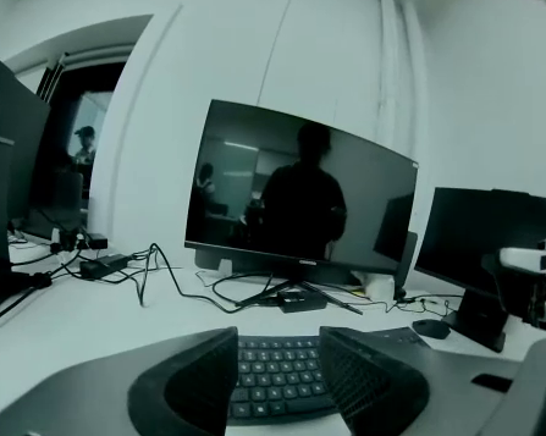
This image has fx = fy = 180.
Query: Verify: point (160, 123) has smaller depth from the camera than the keyboard at (277, 374).
Result: no
Query: Can you measure the keyboard at (277, 374) to point (160, 123) (centimetres)? Roughly is fine. Say it as you would aloud.
Result: seventy-nine centimetres
Query: Which one is farther, camera-wise: point (242, 98) or point (176, 276)?
Result: point (242, 98)
Query: From the camera's point of view, is point (213, 103) more than 94 centimetres away?
Result: no
